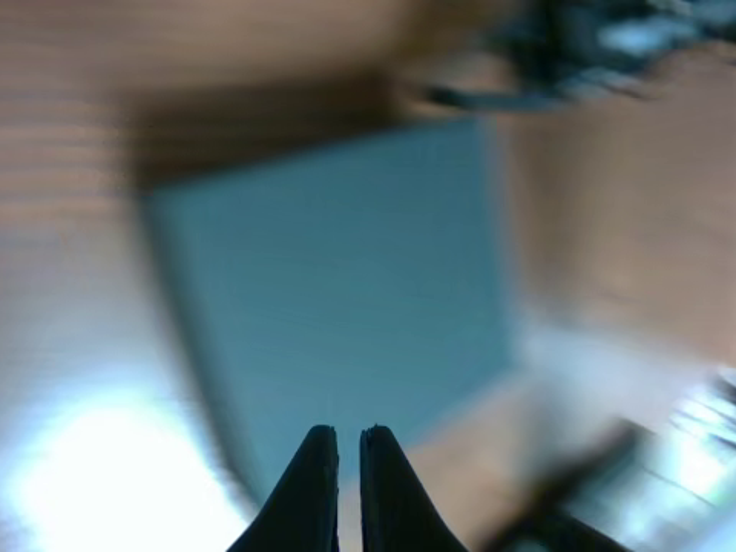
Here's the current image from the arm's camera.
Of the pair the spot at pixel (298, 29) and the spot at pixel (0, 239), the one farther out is the spot at pixel (298, 29).
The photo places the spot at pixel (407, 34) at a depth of 14.6 inches.
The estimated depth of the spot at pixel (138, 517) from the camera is 11.6 inches.
